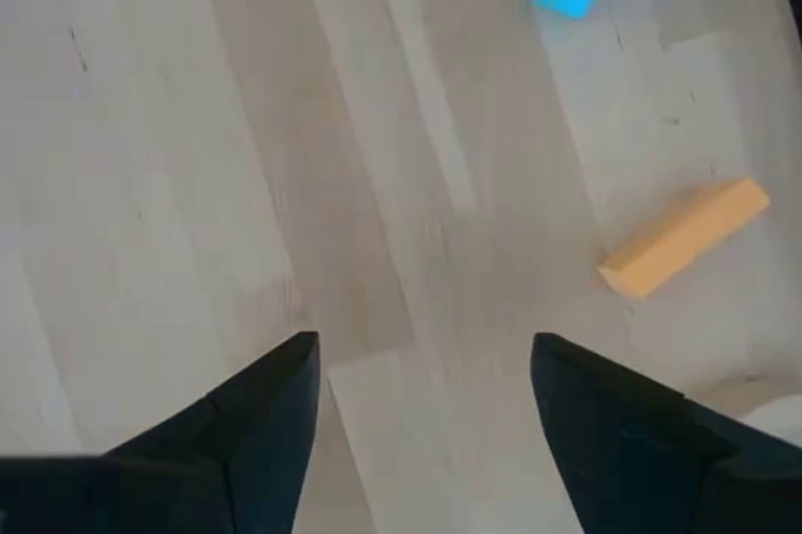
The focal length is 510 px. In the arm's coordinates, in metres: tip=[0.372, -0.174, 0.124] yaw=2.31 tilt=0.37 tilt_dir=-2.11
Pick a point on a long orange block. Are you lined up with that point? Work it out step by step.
Long orange block: pixel (683, 238)
Going straight down, the gripper lands at: (420, 316)
Offset right in the image ≈ 0.104 m
Offset up in the image ≈ 0.034 m
Image right, in the arm's axes = (cos(yaw), sin(yaw)) = (cos(2.31), sin(2.31)) = (-0.674, 0.739)
Image up, in the arm's axes = (-sin(yaw), cos(yaw)) = (-0.739, -0.674)
Move = offset right × image right + offset up × image up = 0.104 × (-0.674, 0.739) + 0.034 × (-0.739, -0.674) = (-0.095, 0.054) m
New position = tip + move = (0.372, -0.174) + (-0.095, 0.054) = (0.277, -0.120) m
Distance to move = √((-0.095)² + 0.054²) = 0.109 m
Lined up (within 0.02 m)? 0.109 ≥ 0.02, so no
